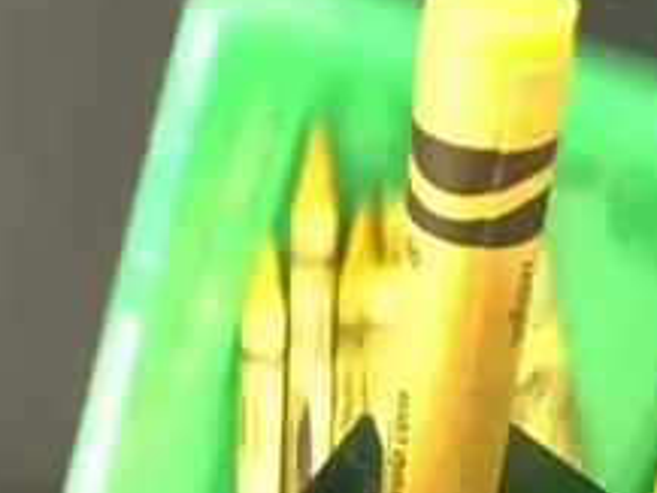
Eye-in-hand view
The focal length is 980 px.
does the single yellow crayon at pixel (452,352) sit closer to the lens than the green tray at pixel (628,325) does Yep.
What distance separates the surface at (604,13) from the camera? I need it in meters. About 0.158 meters.
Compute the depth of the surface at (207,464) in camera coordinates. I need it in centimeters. About 18.7 centimeters.
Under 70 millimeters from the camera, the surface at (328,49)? Nope.
